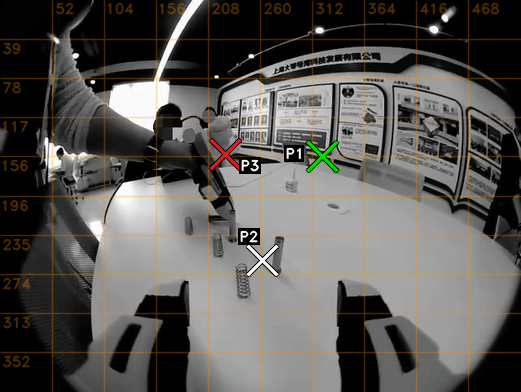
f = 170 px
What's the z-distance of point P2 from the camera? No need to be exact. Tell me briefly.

About 25 cm from the camera.

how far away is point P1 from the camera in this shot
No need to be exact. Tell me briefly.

231 cm.

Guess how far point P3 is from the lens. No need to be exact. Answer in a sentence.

I'd say 29 cm.

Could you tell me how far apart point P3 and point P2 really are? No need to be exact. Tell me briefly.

roughly 19 cm

